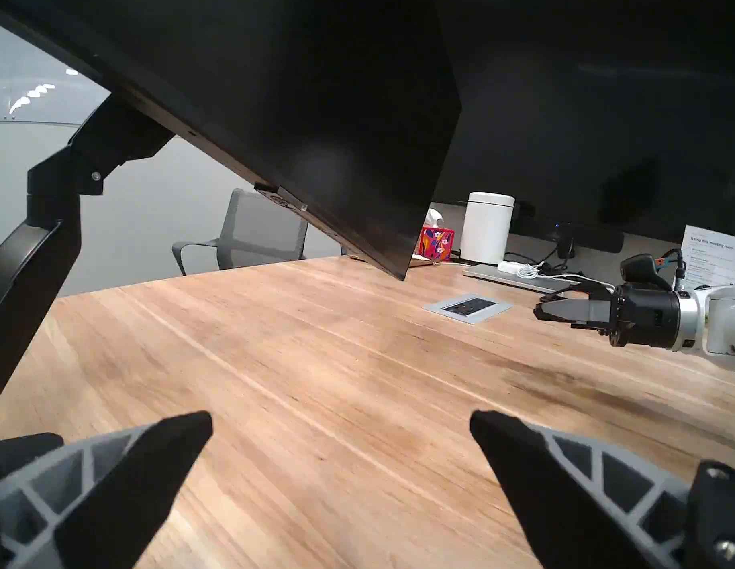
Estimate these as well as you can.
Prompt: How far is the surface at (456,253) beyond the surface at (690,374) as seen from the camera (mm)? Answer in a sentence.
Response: The range offset of the surface at (456,253) beyond the surface at (690,374) is 938 mm.

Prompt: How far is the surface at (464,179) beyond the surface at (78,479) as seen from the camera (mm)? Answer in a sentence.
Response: The range offset of the surface at (464,179) beyond the surface at (78,479) is 1601 mm.

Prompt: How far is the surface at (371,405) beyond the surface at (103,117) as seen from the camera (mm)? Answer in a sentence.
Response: The range offset of the surface at (371,405) beyond the surface at (103,117) is 134 mm.

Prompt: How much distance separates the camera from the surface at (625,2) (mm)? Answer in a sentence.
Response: The camera sees the surface at (625,2) at a depth of 1189 mm.

